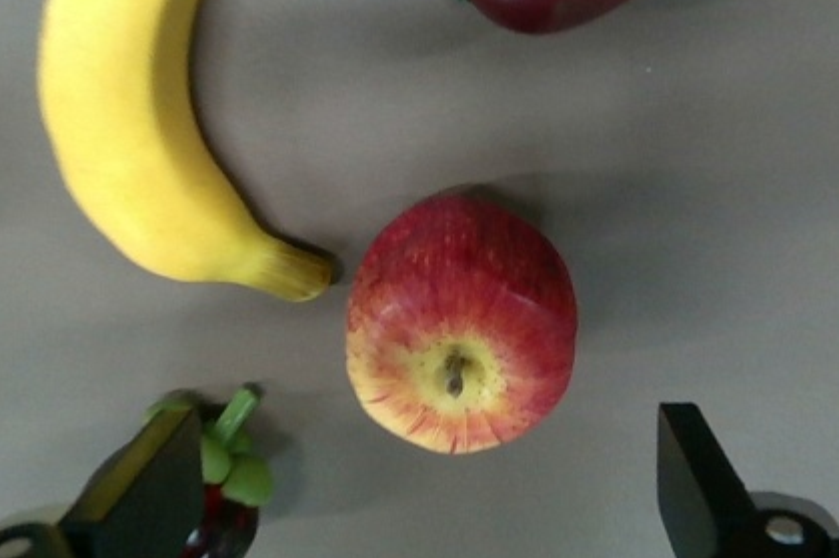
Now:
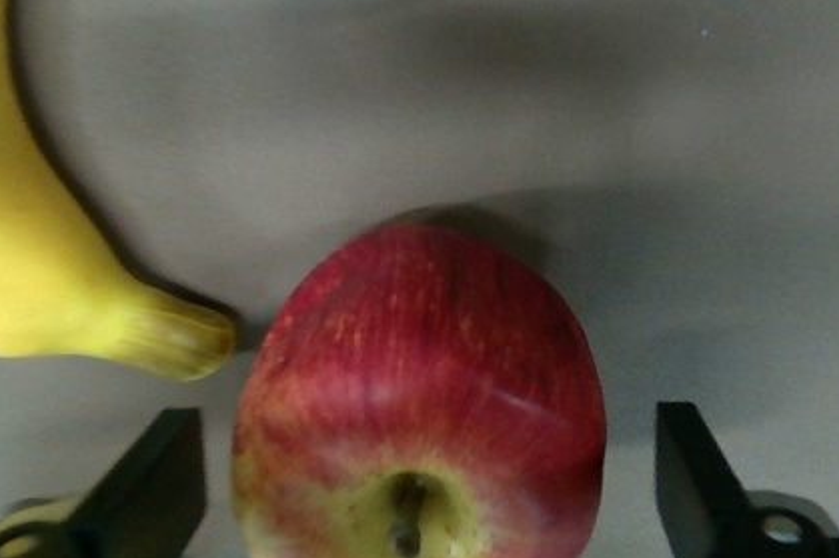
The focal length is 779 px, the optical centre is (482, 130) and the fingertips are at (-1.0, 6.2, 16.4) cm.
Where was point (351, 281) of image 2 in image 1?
[417, 230]
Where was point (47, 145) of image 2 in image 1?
[210, 143]
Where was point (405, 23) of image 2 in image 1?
[449, 63]
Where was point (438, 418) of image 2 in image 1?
[475, 307]
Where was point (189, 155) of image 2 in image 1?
[301, 149]
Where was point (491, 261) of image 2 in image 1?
[505, 219]
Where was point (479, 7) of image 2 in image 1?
[498, 53]
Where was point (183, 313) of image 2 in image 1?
[297, 255]
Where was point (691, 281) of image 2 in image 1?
[642, 234]
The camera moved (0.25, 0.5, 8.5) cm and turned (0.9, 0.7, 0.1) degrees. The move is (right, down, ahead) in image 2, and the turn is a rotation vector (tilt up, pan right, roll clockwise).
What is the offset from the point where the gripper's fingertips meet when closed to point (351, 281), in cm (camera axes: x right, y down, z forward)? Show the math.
In image 1: (417, 230)
Lens distortion: small
With the camera's turn undone = (417, 230) rotated by (-0.9, -0.7, -0.1) degrees = (407, 243)
Disparity in x = 407 - 351 = 56 px
Pixels from centre = 407 - 482 = -75 px
Depth = (focal length · move right - pixels from centre · move ahead) / disparity = (779 · 0.25 - (-75) · 8.5) / 56 = (194.75 - (-637.5)) / 56 = 832.25 / 56 = 14.9 cm
Right of the camera = (x - centre x) · depth / focal length = (351 - 482) · 14.9 / 779 = -2.5 cm
Down from the camera = (y - centre y) · depth / focal length = (281 - 130) · 14.9 / 779 = 2.9 cm
Offset = (right, down, depth) - fingertips = (-2.5, 2.9, 14.9) - (-1.0, 6.2, 16.4) = (-1.5, -3.3, -1.5) cm
Between the fingers? no
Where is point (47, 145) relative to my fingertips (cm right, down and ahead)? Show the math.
In image 1: (210, 143)
Lens distortion: small
With the camera's turn undone = (210, 143) rotated by (-0.9, -0.7, -0.1) degrees = (199, 156)
Disparity in x = 199 - 47 = 152 px
Pixels from centre = 199 - 482 = -283 px
Depth = (focal length · move right - pixels from centre · move ahead) / disparity = (779 · 0.25 - (-283) · 8.5) / 152 = (194.75 - (-2405.5)) / 152 = 2600.25 / 152 = 17.1 cm
Right of the camera ≈ -9.7 cm
Down from the camera ≈ 0.3 cm
Offset = (right, down, depth) - fingertips = (-9.7, 0.3, 17.1) - (-1.0, 6.2, 16.4) = (-8.7, -5.9, 0.7) cm
Between the fingers? no
